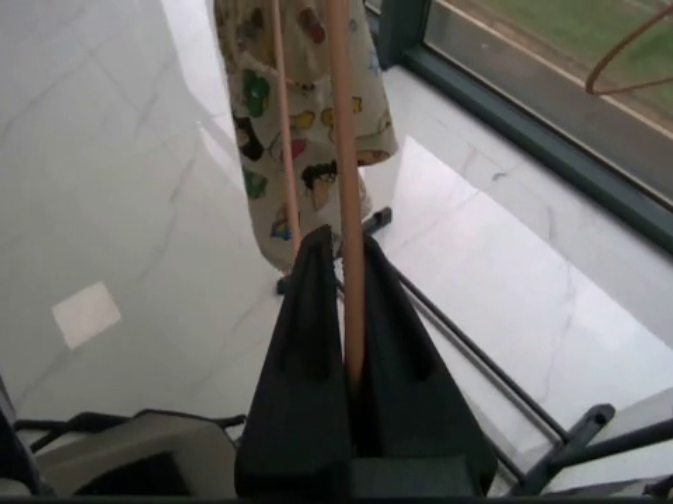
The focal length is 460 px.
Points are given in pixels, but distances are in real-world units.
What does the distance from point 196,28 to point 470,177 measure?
130.1 centimetres

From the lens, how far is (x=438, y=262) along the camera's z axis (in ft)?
4.32

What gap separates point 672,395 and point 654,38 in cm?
85.7

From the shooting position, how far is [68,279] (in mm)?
1243

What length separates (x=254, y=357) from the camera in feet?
3.77

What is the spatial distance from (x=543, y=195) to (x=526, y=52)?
44.0 centimetres

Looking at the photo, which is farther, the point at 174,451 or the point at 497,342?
the point at 497,342

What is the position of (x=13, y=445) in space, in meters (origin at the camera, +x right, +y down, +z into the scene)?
(-0.308, 0.186, 0.404)

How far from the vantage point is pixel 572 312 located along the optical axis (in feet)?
4.08

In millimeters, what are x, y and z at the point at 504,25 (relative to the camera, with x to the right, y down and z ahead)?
(515, -700, 1445)

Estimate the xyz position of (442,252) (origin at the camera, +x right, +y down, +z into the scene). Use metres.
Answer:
(0.300, 0.002, 1.332)

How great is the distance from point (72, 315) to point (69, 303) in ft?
0.14

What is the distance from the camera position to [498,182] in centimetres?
146.6

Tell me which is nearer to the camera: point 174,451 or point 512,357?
point 174,451

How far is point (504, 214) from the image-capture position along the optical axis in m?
1.40

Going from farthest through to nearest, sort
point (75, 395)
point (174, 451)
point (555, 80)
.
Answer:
point (555, 80) → point (75, 395) → point (174, 451)

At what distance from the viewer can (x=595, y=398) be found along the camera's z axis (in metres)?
1.13

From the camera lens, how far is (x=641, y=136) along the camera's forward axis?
1303 millimetres

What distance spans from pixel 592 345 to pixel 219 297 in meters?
0.97

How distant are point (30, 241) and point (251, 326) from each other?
2.465 feet

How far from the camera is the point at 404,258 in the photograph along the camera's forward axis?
1.32 metres

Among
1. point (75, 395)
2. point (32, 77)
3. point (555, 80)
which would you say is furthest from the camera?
point (32, 77)

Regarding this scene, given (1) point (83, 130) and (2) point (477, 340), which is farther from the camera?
(1) point (83, 130)
